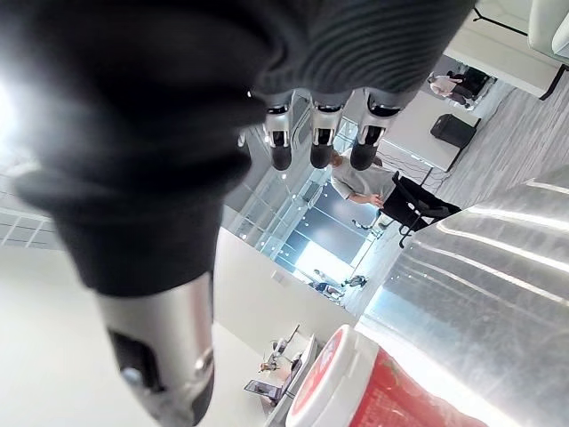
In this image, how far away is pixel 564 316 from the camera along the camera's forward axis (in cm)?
19.3

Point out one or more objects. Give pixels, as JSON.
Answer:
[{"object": "gum tub", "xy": [356, 387]}]

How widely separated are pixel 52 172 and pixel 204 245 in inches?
1.25

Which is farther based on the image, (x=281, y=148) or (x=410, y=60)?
(x=281, y=148)

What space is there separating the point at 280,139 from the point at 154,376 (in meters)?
0.144

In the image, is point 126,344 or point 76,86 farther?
point 126,344

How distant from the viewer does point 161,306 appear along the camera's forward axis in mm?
63

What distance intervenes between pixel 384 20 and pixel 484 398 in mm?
286

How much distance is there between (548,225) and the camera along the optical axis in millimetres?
256

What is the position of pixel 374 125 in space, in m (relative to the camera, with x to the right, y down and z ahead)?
(0.057, -0.057, 0.156)

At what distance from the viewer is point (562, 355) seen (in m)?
0.178

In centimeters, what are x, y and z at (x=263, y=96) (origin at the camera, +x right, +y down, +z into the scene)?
(-0.6, -5.4, 11.5)

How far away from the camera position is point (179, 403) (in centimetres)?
7.2

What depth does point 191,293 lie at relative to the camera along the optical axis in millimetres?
66

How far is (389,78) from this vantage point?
0.082 meters

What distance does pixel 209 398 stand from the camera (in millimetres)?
81

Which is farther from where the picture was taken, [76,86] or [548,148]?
[548,148]

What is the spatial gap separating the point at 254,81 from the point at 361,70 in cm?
3.7
